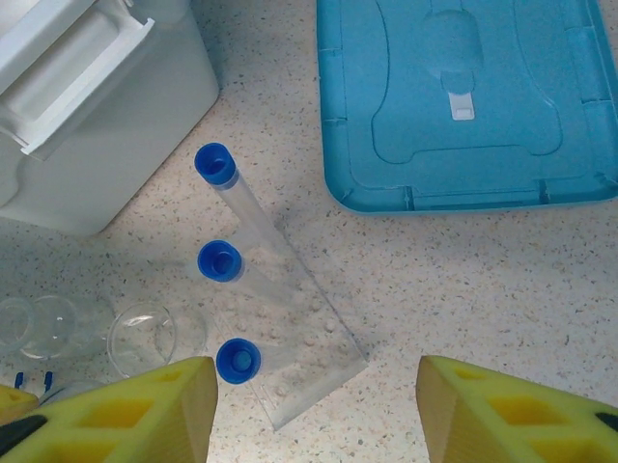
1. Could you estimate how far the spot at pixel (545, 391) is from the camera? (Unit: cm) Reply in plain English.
The camera depth at the spot at pixel (545, 391) is 7.0 centimeters.
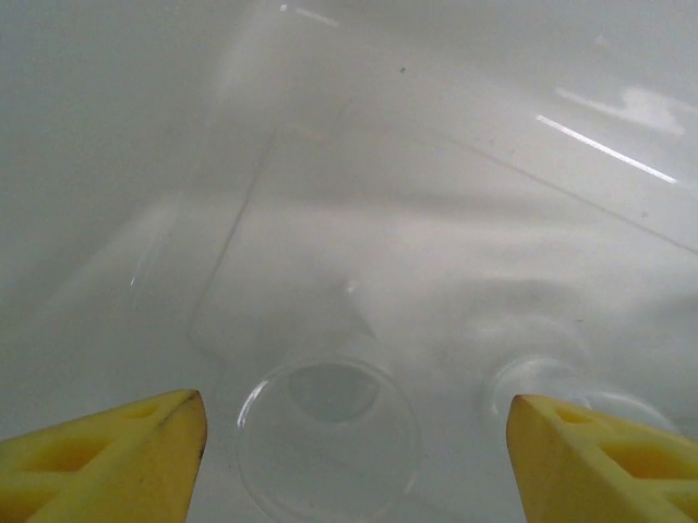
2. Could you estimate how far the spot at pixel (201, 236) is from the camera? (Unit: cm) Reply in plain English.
The camera depth at the spot at pixel (201, 236) is 16.9 centimeters.
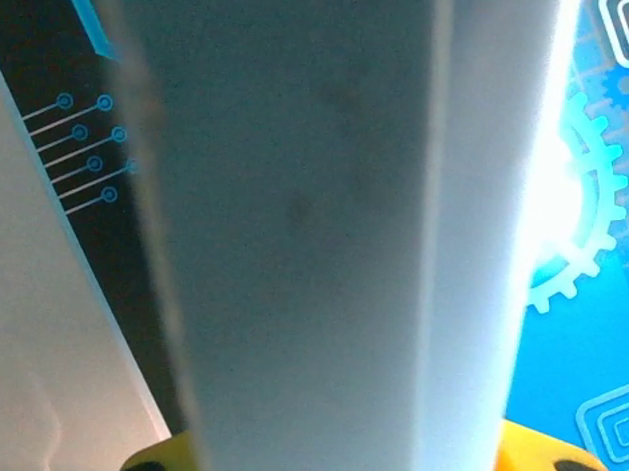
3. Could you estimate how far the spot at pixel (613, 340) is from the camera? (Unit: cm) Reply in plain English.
The camera depth at the spot at pixel (613, 340) is 60.5 centimeters.
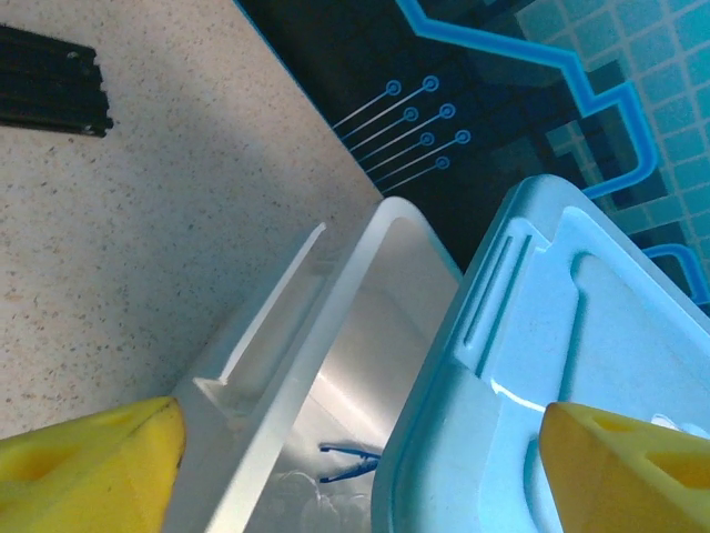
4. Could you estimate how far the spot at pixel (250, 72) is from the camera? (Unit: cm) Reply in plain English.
The camera depth at the spot at pixel (250, 72) is 44.6 centimeters.
